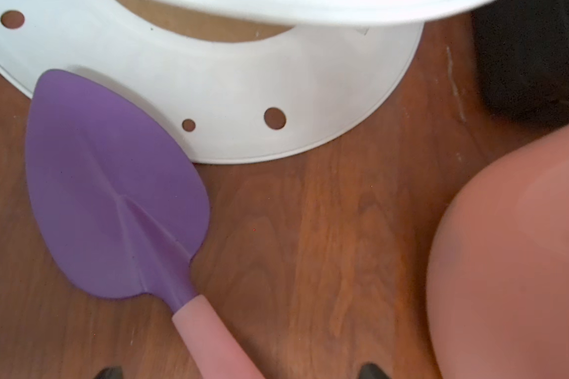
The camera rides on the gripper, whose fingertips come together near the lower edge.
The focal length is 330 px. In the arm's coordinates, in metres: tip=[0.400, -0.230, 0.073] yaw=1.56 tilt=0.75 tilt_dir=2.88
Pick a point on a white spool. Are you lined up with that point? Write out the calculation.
White spool: pixel (211, 88)
Where the gripper would land if it went straight down: (214, 345)
Gap right in the picture ≈ -0.003 m
Gap up in the picture ≈ 0.119 m
Picture right, in the arm's axes = (cos(yaw), sin(yaw)) = (cos(1.56), sin(1.56)) = (0.011, 1.000)
Picture up, in the arm's axes = (-sin(yaw), cos(yaw)) = (-1.000, 0.011)
Move = gap right · picture right + gap up · picture up = -0.003 · (0.011, 1.000) + 0.119 · (-1.000, 0.011) = (-0.119, -0.002) m
Goal = tip + move = (0.400, -0.230) + (-0.119, -0.002) = (0.281, -0.232) m
Length of the move = √((-0.119)² + (-0.002)²) = 0.119 m
Lined up (within 0.02 m)? 0.119 ≥ 0.02, so no
